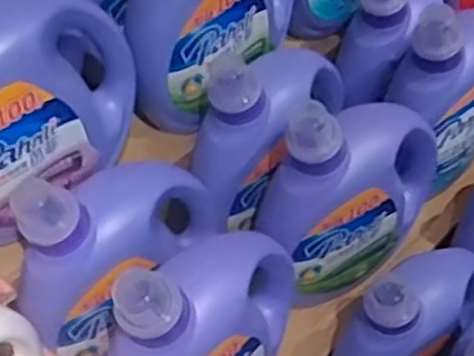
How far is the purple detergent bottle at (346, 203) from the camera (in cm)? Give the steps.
Edges: (311, 101), (311, 305)
True size ≈ 23.0 cm
Apparent size = 305 − 101 = 204 px
Focal length ≈ 790 px
Depth = focal length × true size / apparent size = 790 × 23.0 / 204 = 89.1 cm
